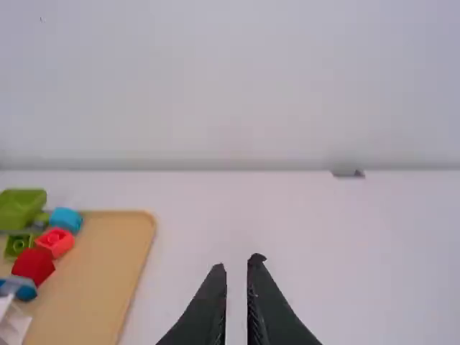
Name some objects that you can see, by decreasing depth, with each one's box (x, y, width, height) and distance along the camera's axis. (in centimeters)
1. blue toy block: [49, 207, 34, 29]; 40.7 cm
2. green toy block: [0, 189, 47, 42]; 40.0 cm
3. green toy block: [4, 234, 33, 26]; 38.2 cm
4. red toy block: [35, 227, 40, 32]; 37.2 cm
5. red toy block: [12, 248, 43, 40]; 33.1 cm
6. tan plastic tray: [18, 211, 138, 134]; 31.5 cm
7. blue toy block: [0, 275, 37, 27]; 31.3 cm

